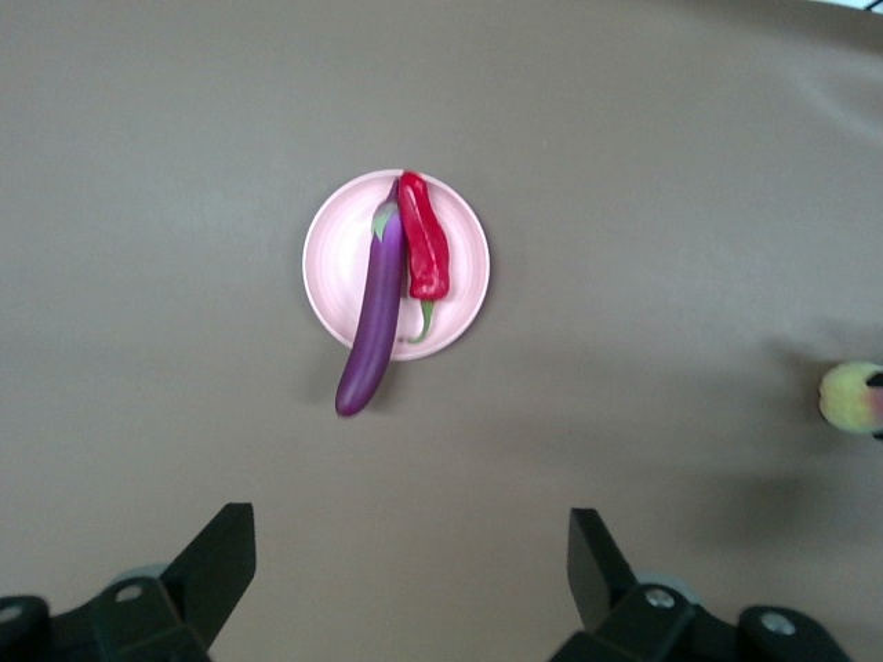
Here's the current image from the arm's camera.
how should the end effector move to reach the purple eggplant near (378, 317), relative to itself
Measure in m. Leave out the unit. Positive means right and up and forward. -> -0.058, +0.048, +0.381
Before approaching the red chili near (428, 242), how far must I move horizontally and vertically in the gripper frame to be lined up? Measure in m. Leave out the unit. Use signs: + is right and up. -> -0.008, +0.125
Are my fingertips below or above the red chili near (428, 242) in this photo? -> below
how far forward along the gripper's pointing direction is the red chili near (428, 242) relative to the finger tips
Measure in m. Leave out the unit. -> 0.398
